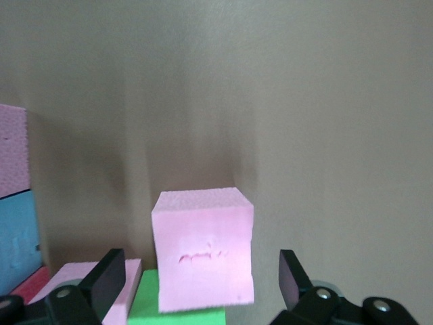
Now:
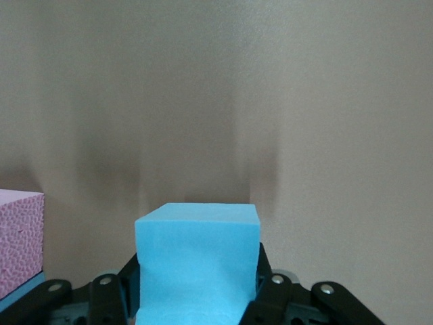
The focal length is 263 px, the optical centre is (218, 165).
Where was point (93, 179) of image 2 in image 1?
[76, 91]
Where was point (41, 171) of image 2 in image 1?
[20, 86]
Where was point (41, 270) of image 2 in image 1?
[29, 188]
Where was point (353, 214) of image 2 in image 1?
[322, 113]
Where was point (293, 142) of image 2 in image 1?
[267, 49]
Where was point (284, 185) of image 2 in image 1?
[261, 89]
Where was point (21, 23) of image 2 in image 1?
out of view
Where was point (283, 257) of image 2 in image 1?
[264, 157]
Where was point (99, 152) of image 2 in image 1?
[81, 63]
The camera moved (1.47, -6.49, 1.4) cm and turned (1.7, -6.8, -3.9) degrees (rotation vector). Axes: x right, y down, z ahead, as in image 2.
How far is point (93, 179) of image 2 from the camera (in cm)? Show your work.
Same point in image 1: (76, 91)
Lens distortion: small
With the camera's turn undone = (76, 91) rotated by (-1.7, 6.8, 3.9) degrees = (120, 95)
Parallax in y = 95 - 179 = -84 px
Pixels from centre = 95 - 165 = -70 px
Depth = (focal length * move down - pixels from centre * move ahead) / parallax = (263 * (-6.49) - (-70) * 1.4) / (-84) = (-1706.87 - (-98)) / (-84) = -1608.87 / (-84) = 19.2 cm
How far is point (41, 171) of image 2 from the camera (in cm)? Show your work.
Same point in image 1: (20, 86)
Lens distortion: small
With the camera's turn undone = (20, 86) rotated by (-1.7, 6.8, 3.9) degrees = (71, 89)
Parallax in y = 89 - 171 = -82 px
Pixels from centre = 89 - 165 = -76 px
Depth = (focal length * move down - pixels from centre * move ahead) / parallax = (263 * (-6.49) - (-76) * 1.4) / (-82) = (-1706.87 - (-106.4)) / (-82) = -1600.47 / (-82) = 19.5 cm
